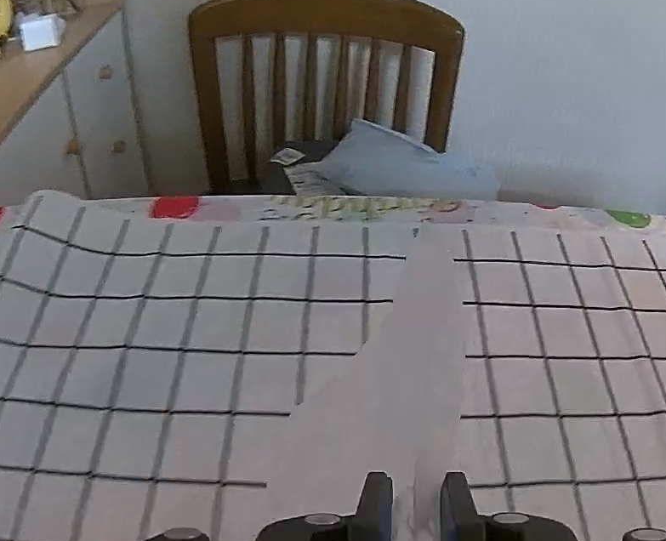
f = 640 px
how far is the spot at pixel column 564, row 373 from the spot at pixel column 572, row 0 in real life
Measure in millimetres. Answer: About 904 mm
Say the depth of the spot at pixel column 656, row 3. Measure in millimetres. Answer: About 1016 mm
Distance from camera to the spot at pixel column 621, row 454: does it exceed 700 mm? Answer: No
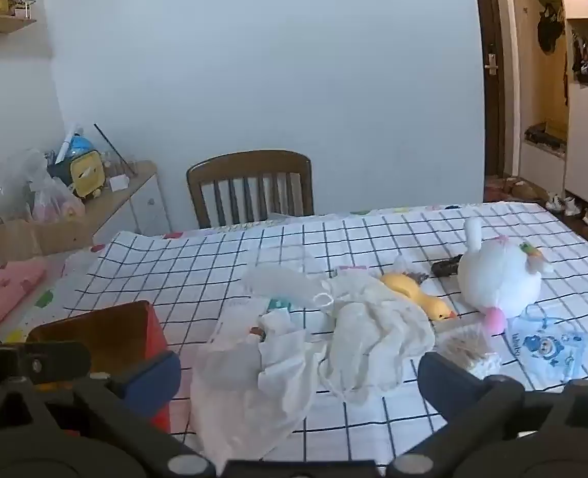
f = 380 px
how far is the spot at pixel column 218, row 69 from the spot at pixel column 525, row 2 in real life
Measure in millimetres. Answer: About 2754 mm
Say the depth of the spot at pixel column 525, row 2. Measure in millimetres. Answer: About 2277 mm
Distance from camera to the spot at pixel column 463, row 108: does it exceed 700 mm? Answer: Yes
